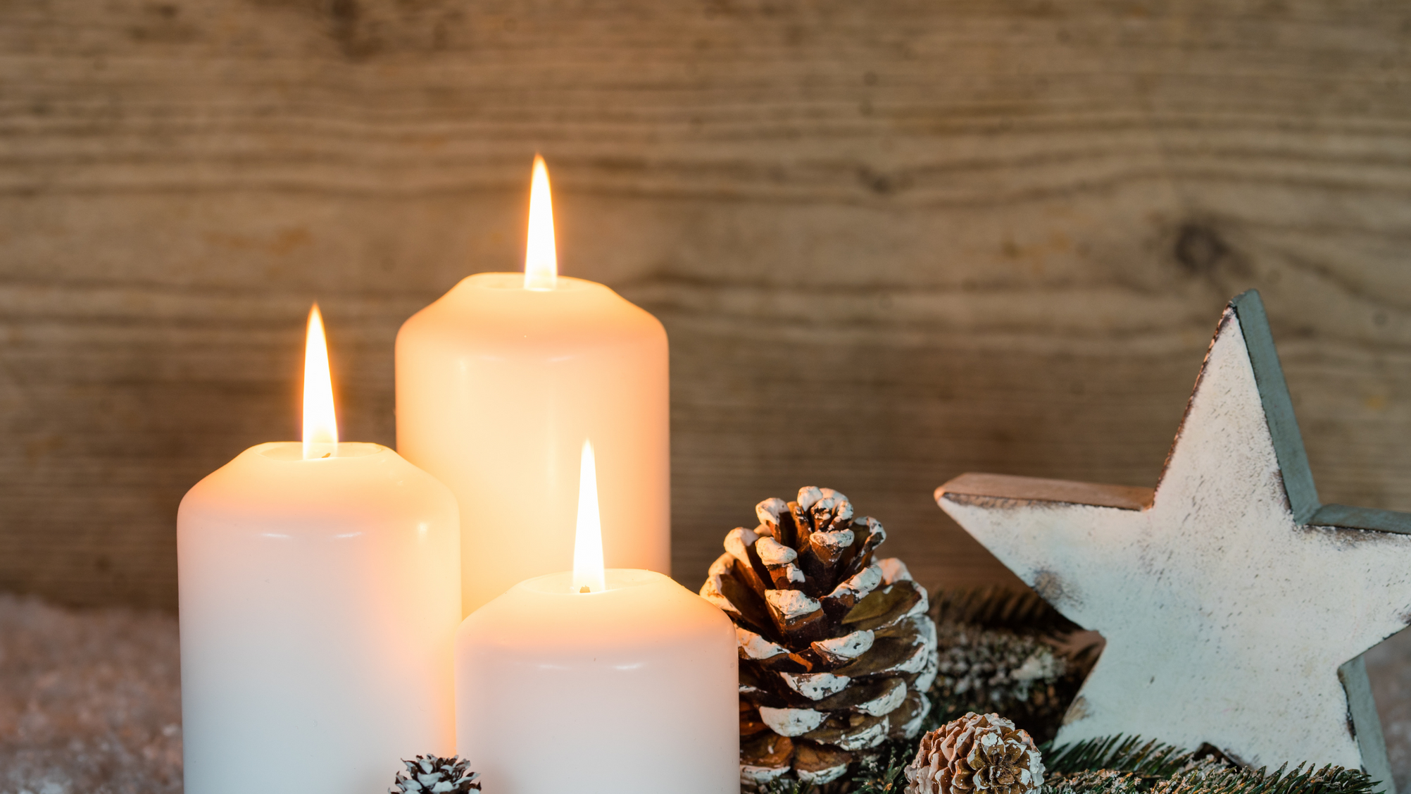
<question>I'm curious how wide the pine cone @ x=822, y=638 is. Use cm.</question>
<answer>approx. 4.7 cm</answer>
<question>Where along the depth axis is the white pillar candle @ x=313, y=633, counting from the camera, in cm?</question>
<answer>approx. 51.2 cm</answer>
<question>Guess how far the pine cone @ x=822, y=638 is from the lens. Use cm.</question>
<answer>approx. 54.0 cm</answer>
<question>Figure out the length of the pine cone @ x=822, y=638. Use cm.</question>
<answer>approx. 7.2 cm</answer>
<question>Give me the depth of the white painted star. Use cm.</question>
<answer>approx. 55.2 cm</answer>
